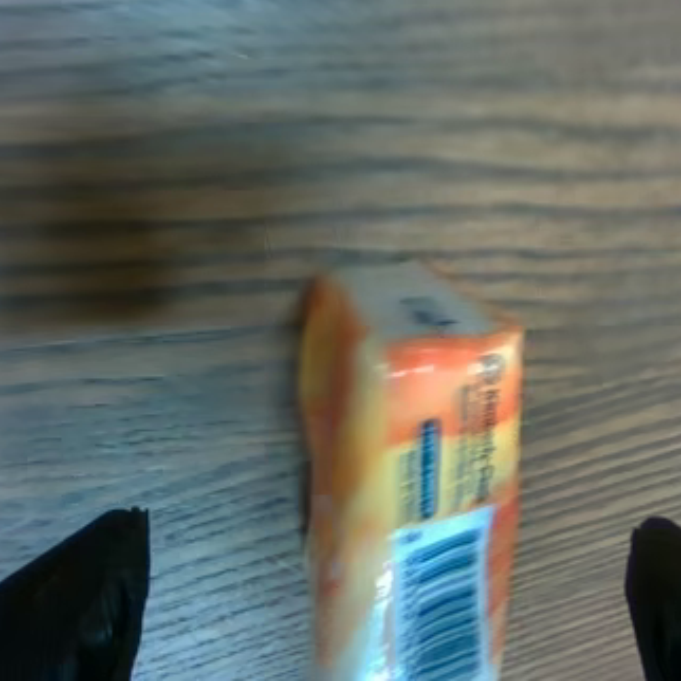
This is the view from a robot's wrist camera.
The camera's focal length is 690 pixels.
Operator: A scanner reads this picture one horizontal line at a time, beginning with the top line. Which of the packet at (411, 354) or the barcode at (438, 595) does it reach first?
Robot: The packet
Operator: Pulling a blind down over this picture from the top, which disappears first: the barcode at (438, 595) or the packet at (411, 354)?
Robot: The packet
